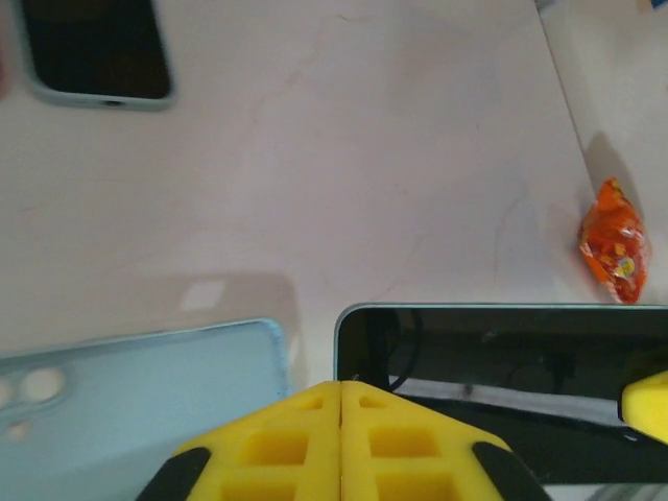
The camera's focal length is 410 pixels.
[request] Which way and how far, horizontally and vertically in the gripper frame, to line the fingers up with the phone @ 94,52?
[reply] Left: 132 millimeters, up: 73 millimeters.
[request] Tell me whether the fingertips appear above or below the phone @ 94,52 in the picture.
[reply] Below.
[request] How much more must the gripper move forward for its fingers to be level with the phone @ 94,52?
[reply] Roughly 173 millimeters.
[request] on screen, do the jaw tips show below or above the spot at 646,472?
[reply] Above.
